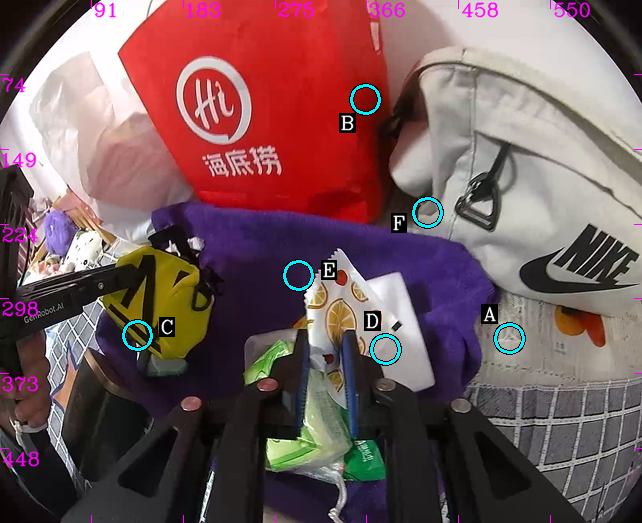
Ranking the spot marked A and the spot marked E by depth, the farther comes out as the spot marked E.
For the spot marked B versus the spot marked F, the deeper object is the spot marked F.
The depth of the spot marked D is 14 cm.
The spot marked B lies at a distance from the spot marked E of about 16 cm.
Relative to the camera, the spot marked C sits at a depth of 15 cm.
